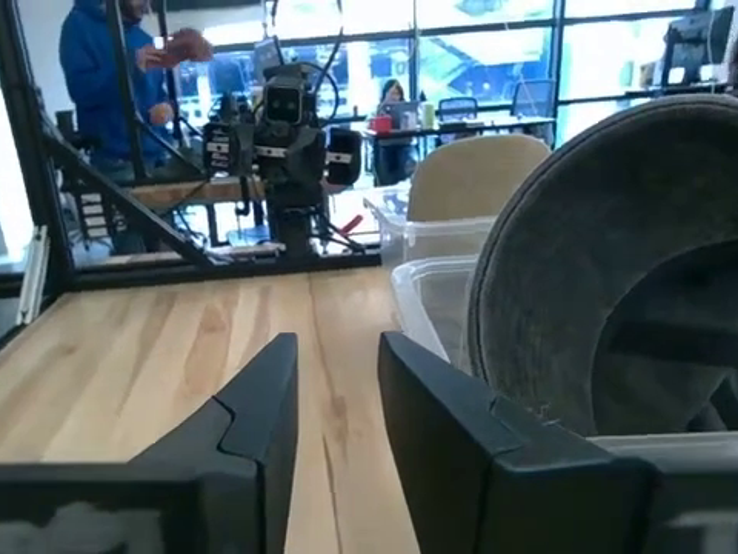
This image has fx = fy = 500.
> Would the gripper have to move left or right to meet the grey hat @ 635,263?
right
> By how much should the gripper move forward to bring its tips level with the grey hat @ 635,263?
about 9.1 centimeters
